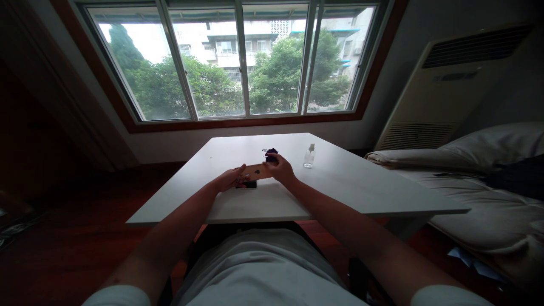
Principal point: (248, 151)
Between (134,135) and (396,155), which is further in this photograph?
(134,135)

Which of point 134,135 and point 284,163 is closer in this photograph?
point 284,163

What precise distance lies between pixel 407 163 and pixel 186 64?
25.812 ft

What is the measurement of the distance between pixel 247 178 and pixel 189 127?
174.1 cm

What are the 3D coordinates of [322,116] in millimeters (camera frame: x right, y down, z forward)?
(1096, -692, 1957)

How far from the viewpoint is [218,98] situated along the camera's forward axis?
315.02 inches

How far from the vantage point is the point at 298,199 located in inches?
14.48

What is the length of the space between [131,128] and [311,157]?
92.07 inches

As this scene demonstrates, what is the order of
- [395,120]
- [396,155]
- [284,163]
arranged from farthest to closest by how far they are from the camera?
[395,120] > [396,155] > [284,163]

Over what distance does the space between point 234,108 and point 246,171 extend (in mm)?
8160

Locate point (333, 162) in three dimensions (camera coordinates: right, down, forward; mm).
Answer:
(401, 66, 624)

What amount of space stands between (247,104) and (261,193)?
158.8cm

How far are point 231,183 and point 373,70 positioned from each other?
2449mm

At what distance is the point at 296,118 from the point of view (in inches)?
76.03

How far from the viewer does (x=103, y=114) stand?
1727 mm

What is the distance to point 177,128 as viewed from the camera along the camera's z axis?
6.253 ft

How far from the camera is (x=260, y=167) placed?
490 millimetres

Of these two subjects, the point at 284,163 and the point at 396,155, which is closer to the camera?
the point at 284,163

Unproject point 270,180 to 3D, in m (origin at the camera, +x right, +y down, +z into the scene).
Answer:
(0.084, 0.144, 0.513)

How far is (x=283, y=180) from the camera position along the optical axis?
0.409m

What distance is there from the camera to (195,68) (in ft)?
18.889

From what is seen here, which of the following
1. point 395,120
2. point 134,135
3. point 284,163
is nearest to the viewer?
point 284,163

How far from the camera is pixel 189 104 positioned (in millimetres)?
1661
